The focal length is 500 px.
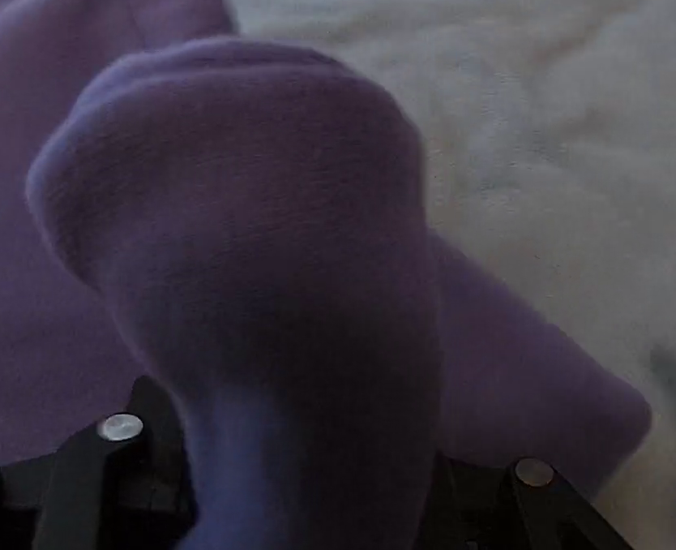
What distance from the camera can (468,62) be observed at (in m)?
0.196

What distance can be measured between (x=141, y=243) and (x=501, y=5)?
23.8cm

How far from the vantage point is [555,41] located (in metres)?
0.198

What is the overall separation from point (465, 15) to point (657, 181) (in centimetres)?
13.1

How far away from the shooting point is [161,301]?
0.059 m

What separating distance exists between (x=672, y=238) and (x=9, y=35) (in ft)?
0.786

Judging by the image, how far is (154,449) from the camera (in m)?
0.073

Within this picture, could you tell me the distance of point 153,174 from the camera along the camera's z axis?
5.7 centimetres

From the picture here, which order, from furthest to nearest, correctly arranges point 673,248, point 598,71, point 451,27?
point 451,27, point 598,71, point 673,248

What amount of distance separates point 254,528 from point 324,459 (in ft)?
0.044

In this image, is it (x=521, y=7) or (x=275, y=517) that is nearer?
(x=275, y=517)

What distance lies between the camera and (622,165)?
15.1 centimetres

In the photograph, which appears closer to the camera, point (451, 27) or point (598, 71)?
point (598, 71)

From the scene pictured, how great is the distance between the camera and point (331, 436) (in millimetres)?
58

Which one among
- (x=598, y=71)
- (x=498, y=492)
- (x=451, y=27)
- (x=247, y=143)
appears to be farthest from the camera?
(x=451, y=27)

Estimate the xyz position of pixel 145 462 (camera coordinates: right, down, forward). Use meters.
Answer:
(-0.029, 0.031, 0.071)

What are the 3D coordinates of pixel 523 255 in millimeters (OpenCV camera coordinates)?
(54, -4, 139)

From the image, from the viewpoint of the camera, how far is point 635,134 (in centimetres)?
15.9

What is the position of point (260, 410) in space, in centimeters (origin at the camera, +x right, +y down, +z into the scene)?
(-0.9, 1.6, 5.8)

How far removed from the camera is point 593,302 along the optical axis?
12.5 centimetres

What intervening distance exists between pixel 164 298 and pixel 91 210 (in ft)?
0.050

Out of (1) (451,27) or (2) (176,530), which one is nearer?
(2) (176,530)
